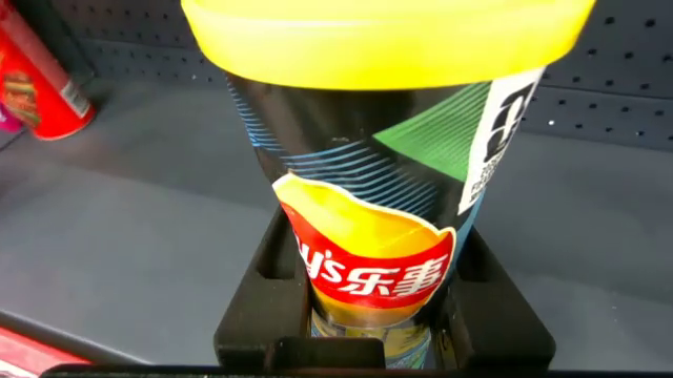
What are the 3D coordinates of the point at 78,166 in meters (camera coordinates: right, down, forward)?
(-0.260, -0.024, 0.346)

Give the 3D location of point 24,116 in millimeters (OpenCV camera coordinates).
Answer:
(-314, -75, 346)

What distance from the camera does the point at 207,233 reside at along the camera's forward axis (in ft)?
0.947

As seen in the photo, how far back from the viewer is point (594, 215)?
0.283 meters

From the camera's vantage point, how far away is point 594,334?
0.735 feet

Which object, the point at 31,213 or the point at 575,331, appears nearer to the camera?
the point at 575,331

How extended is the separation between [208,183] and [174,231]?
0.185 ft

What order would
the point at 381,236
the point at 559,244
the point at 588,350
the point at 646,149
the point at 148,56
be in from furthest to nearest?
the point at 148,56
the point at 646,149
the point at 559,244
the point at 588,350
the point at 381,236

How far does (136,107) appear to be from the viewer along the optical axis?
1.338 ft

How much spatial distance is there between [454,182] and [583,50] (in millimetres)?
314

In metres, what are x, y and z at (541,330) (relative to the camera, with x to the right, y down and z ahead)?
(0.043, 0.029, 0.073)

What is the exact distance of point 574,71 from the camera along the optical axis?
11.68 inches

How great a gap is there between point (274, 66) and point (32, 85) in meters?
0.414

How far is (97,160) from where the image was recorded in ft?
1.154

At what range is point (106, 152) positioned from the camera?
0.359 metres

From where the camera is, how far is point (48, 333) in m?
0.239

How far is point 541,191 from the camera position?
0.301 meters

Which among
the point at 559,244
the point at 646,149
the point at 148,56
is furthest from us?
the point at 148,56

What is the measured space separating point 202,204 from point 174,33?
8.76 inches

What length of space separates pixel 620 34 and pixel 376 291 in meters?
0.322

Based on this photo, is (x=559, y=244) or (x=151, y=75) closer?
(x=559, y=244)

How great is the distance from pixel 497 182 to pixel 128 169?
35.1 cm

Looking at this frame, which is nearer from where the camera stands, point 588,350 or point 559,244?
point 588,350
